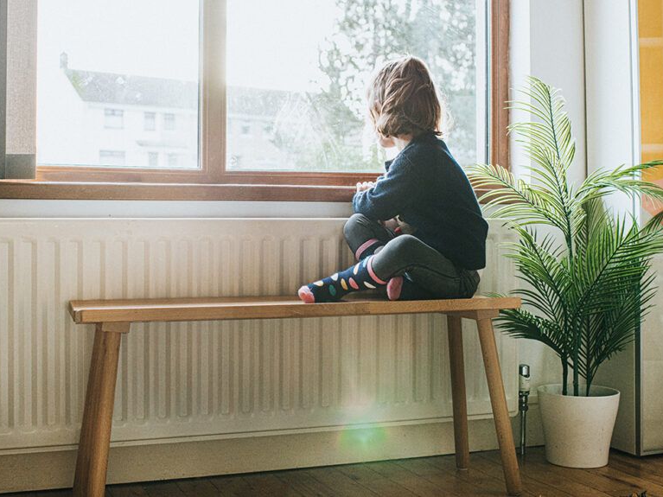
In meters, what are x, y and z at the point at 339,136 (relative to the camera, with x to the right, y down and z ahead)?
(0.03, -0.39, 2.68)

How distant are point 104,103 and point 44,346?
78cm

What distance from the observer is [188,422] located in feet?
7.34

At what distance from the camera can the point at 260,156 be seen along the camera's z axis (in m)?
2.57

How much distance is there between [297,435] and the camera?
2.47m

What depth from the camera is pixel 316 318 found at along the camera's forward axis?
2428 millimetres

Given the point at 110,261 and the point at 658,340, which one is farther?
the point at 658,340

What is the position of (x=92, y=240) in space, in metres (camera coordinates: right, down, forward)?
(-0.67, -0.02, 2.14)

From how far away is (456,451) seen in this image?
8.19 ft

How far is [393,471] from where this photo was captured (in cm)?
245

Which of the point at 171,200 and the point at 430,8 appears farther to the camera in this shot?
the point at 430,8

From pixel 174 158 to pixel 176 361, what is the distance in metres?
0.66

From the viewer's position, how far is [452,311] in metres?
2.20

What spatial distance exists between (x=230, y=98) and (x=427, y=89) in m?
0.65

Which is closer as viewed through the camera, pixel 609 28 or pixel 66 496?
pixel 66 496

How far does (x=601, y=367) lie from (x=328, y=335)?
1.08m

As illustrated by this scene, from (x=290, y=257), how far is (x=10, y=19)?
1056 millimetres

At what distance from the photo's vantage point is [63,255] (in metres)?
2.11

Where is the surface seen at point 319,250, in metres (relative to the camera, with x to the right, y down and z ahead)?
(-0.04, 0.01, 2.40)

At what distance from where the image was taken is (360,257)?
7.55 ft

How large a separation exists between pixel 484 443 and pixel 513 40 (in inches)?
57.8
